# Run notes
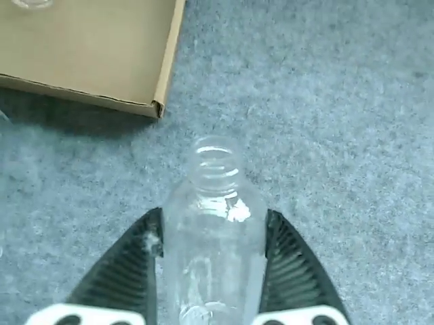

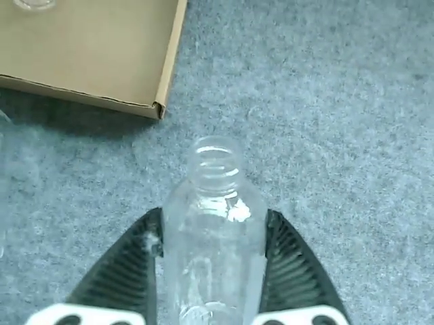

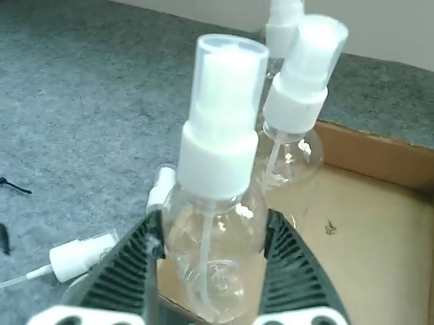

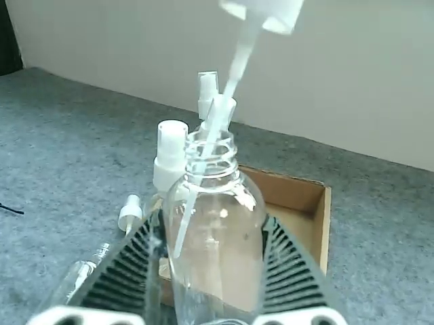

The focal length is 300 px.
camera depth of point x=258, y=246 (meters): 0.116
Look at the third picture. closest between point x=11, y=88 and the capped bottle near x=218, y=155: capped bottle near x=218, y=155
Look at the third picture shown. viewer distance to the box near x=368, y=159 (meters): 0.226
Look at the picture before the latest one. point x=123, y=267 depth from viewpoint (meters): 0.086
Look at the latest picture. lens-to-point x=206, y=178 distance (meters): 0.106
